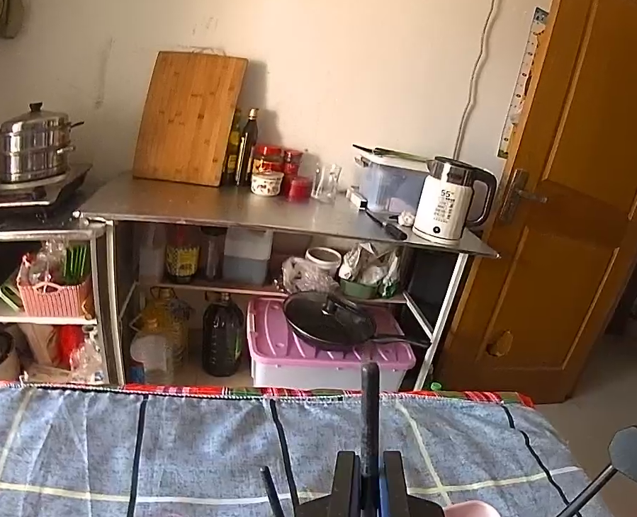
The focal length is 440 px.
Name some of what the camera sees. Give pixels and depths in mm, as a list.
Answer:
- brown door (582, 167): 1301 mm
- blue checked cloth (129, 493): 352 mm
- white kettle (448, 203): 1185 mm
- chopstick (369, 414): 113 mm
- metal shelf (271, 209): 1275 mm
- cutting board (188, 117): 1344 mm

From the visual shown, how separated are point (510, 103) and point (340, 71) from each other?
685 mm

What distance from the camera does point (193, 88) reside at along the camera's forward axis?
132.1 centimetres

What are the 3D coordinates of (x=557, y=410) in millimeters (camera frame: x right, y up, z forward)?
(1120, -679, 1733)

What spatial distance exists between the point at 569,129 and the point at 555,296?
26.05 inches

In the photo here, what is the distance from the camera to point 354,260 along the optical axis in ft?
4.921

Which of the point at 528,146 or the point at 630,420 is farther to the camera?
the point at 630,420

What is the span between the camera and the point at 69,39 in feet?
3.916

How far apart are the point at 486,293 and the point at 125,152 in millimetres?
1355

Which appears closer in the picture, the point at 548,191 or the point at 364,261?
the point at 548,191

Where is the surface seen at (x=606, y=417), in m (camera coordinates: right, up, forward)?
(1.460, -0.751, 1.754)

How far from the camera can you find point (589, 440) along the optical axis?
1.567 metres

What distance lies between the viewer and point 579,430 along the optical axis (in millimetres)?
1628

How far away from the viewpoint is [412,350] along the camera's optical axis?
1.404m

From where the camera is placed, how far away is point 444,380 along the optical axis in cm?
157.7

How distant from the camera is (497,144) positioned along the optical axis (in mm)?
1619

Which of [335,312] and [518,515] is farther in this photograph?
[335,312]

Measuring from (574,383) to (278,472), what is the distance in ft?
6.145
